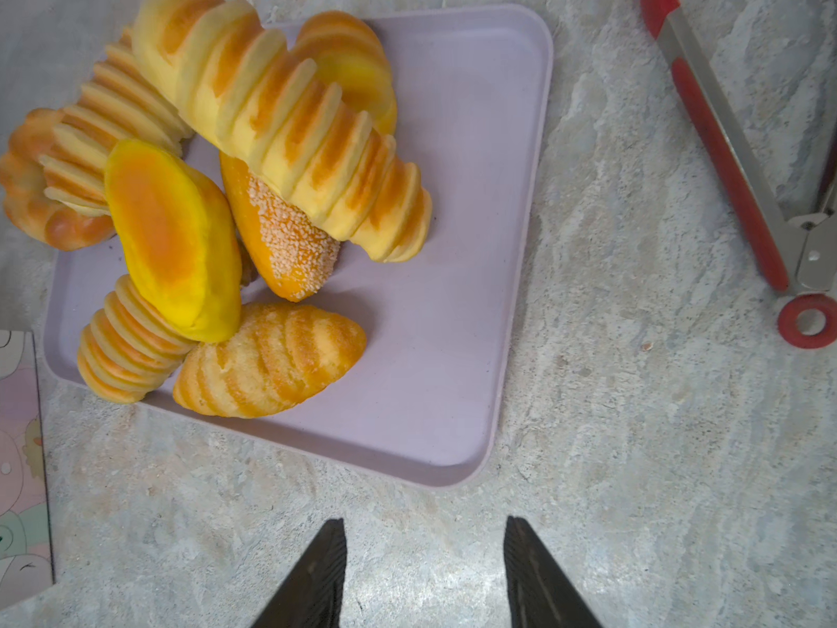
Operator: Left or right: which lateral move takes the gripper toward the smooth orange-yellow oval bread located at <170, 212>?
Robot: left
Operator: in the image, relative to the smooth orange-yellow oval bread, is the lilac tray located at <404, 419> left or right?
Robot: right
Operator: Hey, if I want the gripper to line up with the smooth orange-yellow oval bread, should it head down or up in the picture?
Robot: up
